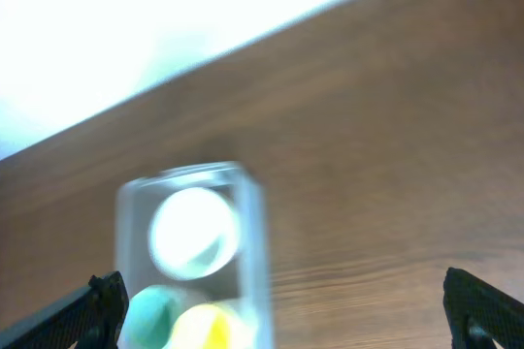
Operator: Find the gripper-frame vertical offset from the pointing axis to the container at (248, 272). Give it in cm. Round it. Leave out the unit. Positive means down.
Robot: 19
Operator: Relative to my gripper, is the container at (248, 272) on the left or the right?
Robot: left
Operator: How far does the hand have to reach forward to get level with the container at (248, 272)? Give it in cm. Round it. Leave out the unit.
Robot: 22
